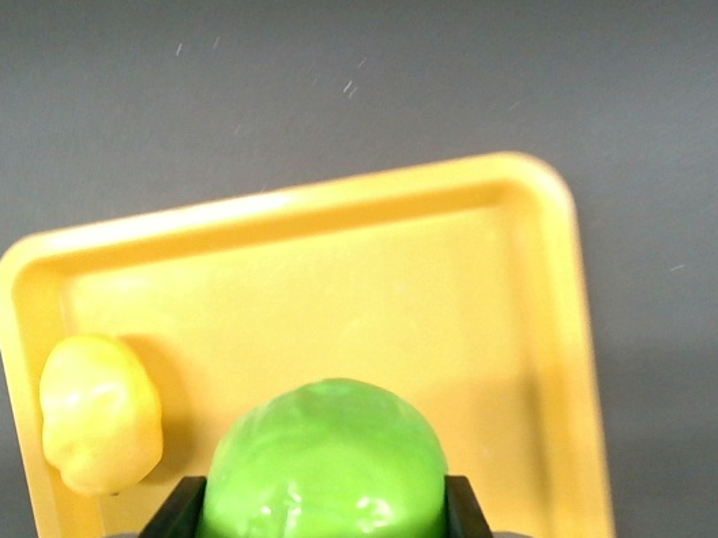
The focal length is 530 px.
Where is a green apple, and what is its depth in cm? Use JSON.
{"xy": [322, 516], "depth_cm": 11.7}
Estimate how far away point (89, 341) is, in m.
0.28
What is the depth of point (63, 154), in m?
0.32
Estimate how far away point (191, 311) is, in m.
0.32
